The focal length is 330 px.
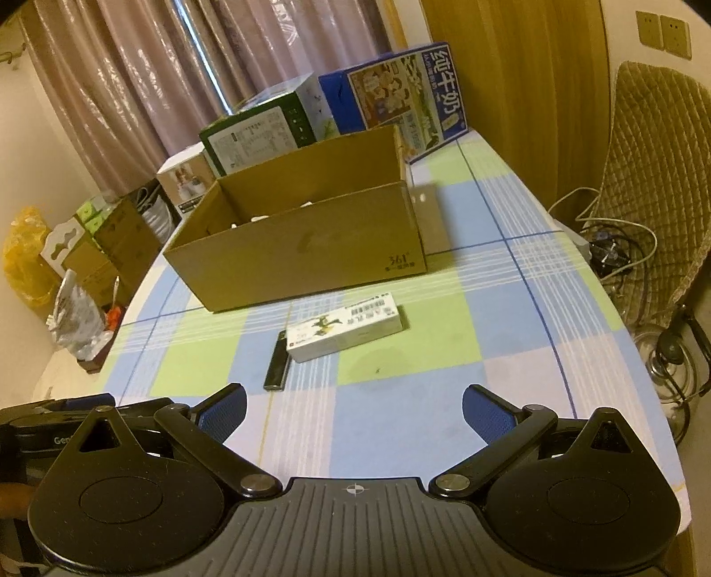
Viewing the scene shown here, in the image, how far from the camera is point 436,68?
0.536 m

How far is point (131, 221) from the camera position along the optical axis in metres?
1.260

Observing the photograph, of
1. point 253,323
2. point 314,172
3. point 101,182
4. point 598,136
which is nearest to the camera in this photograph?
point 253,323

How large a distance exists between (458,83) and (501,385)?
645 millimetres

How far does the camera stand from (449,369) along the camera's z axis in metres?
0.313

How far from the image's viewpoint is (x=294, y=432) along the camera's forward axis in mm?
314

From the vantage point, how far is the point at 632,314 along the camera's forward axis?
587mm

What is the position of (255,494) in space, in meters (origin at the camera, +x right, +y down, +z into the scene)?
(-0.019, 0.036, 0.054)

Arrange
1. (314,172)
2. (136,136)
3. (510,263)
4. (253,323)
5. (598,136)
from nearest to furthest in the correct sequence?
(510,263), (253,323), (314,172), (598,136), (136,136)

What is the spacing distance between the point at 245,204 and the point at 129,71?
145.6 cm

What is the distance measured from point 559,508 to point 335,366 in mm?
320

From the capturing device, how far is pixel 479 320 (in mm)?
341

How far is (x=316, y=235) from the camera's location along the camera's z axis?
373 mm

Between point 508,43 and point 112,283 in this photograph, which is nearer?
point 508,43

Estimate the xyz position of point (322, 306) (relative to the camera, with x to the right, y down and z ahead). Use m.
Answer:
(-0.042, 0.000, 0.429)

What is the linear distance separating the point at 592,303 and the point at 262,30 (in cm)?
161.1

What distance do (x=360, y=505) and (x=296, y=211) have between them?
335mm

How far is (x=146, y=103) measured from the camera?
121.8 centimetres

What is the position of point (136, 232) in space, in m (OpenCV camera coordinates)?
(-1.020, -0.348, 1.291)

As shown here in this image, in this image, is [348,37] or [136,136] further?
[136,136]

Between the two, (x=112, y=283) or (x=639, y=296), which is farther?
(x=112, y=283)

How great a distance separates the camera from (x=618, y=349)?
0.832 ft

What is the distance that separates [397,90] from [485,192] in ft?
0.837
